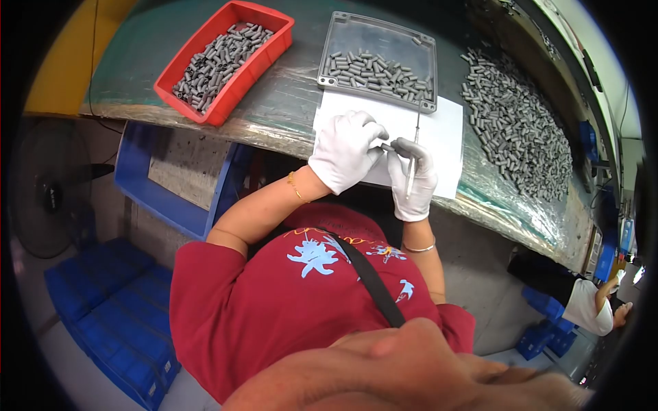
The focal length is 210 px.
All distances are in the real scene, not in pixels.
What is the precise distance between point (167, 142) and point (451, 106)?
1024 millimetres

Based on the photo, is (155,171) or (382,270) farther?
(155,171)

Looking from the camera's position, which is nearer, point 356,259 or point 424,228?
point 356,259

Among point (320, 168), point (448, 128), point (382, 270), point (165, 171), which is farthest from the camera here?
point (165, 171)

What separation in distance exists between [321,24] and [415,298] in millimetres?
513

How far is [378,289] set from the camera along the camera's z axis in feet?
0.726

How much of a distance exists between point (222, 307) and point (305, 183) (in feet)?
0.616

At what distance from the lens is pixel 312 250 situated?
0.741 ft

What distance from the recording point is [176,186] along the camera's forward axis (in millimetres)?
702

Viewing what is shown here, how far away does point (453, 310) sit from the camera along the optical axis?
9.87 inches

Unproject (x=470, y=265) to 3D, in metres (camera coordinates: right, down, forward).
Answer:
(1.142, 0.460, 1.401)

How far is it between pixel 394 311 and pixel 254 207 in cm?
23.8

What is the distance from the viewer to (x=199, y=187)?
698mm

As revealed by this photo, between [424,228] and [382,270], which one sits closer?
[382,270]

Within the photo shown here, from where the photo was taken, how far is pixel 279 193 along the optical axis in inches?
11.61

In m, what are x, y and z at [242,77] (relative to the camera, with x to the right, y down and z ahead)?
(-0.146, -0.218, 0.276)

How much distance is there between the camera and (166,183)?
2.316ft

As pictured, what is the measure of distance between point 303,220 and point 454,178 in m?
0.311

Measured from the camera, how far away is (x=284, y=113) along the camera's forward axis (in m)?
0.342

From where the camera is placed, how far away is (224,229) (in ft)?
1.008

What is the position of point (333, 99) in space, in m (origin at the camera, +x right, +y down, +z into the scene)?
(0.005, -0.197, 0.343)

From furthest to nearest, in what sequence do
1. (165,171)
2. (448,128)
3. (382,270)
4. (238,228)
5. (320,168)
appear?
(165,171), (448,128), (238,228), (320,168), (382,270)

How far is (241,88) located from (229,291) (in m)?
0.324
